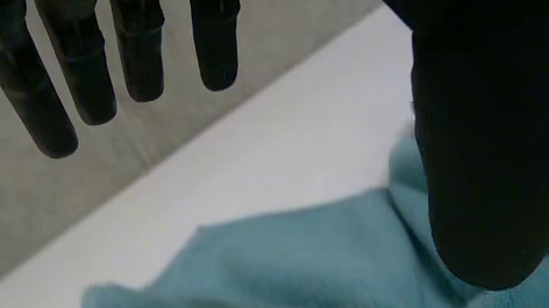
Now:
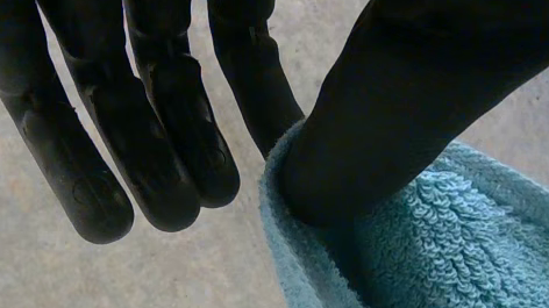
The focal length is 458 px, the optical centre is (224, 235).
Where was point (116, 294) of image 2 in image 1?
out of view
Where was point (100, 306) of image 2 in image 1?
out of view
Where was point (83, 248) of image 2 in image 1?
out of view
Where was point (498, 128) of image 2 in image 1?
out of view
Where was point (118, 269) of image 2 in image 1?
out of view
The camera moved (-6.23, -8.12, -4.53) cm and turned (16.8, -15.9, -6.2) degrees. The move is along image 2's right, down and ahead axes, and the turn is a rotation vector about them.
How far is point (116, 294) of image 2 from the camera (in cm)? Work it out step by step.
Match in image 1: out of view, so can't triangulate
Depth ≈ 68.7 cm
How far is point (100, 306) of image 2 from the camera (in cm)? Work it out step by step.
Match in image 1: out of view, so can't triangulate
Depth ≈ 68.0 cm
